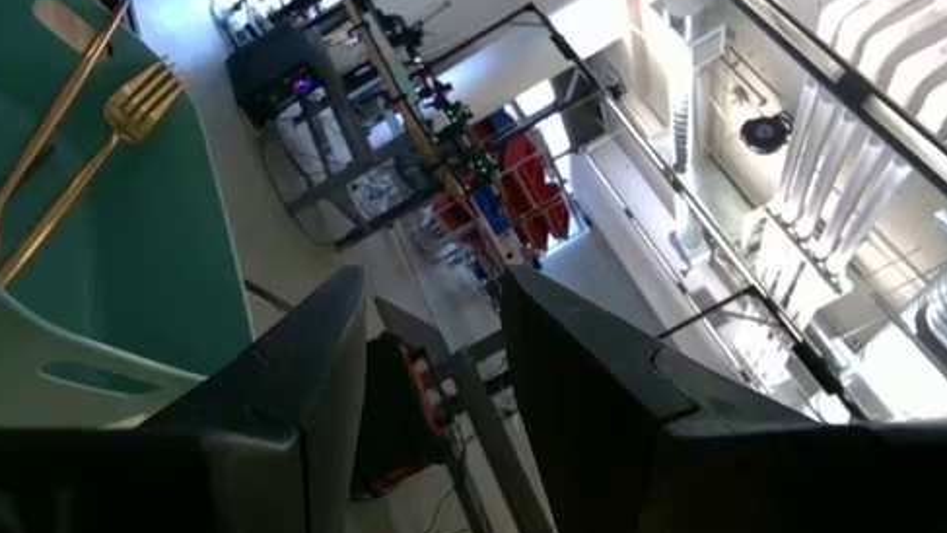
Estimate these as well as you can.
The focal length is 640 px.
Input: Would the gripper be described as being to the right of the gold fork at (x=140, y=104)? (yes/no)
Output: Yes.
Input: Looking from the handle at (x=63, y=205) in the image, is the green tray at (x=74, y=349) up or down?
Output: Down.
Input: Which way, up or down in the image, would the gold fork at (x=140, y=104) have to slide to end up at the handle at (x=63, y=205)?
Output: Down.
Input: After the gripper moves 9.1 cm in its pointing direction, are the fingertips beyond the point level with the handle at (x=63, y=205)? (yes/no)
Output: No.
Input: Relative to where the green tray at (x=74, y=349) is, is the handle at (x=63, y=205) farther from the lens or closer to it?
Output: Farther.
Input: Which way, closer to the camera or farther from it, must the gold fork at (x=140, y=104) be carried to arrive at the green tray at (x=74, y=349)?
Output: Closer.
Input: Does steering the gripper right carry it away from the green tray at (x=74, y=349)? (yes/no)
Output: Yes.
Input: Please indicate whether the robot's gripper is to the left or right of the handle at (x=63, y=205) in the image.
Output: Right.
